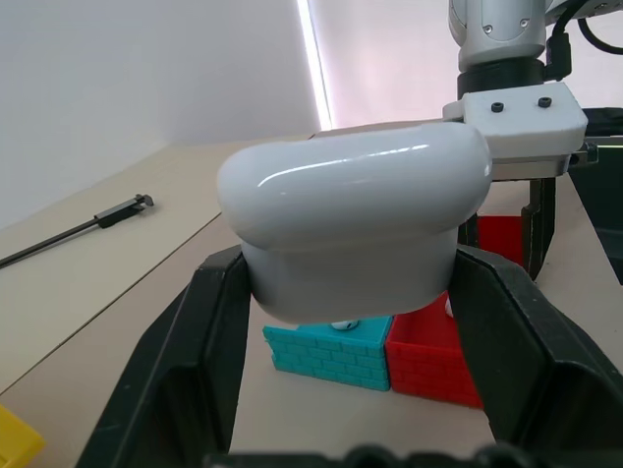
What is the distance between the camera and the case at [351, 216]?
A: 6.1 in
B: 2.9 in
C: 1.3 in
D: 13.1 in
B
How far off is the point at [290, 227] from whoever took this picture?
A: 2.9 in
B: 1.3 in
A
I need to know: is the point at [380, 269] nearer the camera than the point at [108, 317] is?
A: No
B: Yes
B
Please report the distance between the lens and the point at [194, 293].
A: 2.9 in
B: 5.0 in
A
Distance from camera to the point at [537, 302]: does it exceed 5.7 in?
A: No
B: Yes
A
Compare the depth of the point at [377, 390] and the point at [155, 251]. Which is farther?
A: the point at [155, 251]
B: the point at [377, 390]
A
